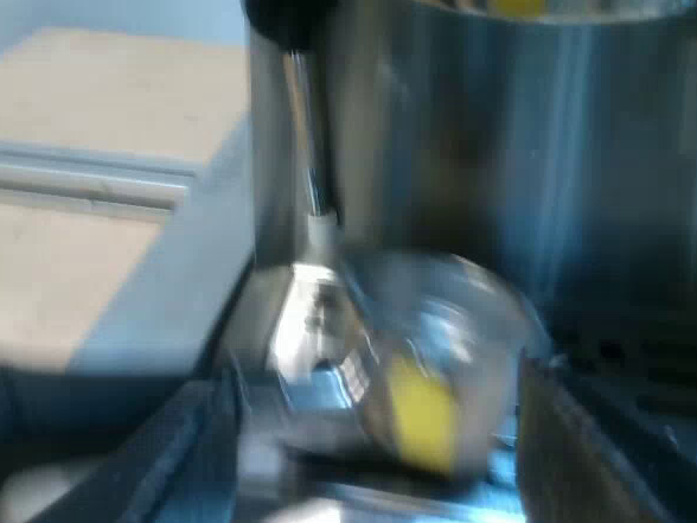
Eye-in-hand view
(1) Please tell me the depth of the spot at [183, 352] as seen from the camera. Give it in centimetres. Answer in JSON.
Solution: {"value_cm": 30.7}
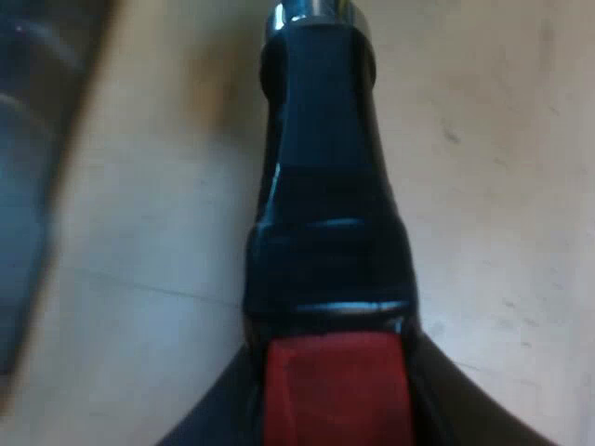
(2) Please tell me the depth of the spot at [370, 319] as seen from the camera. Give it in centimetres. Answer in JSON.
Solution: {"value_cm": 8.4}
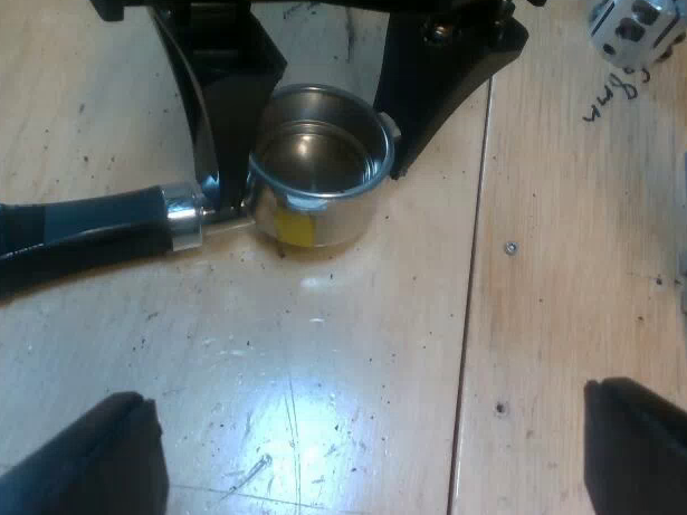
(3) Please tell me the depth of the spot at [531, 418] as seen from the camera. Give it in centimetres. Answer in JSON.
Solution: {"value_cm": 26.8}
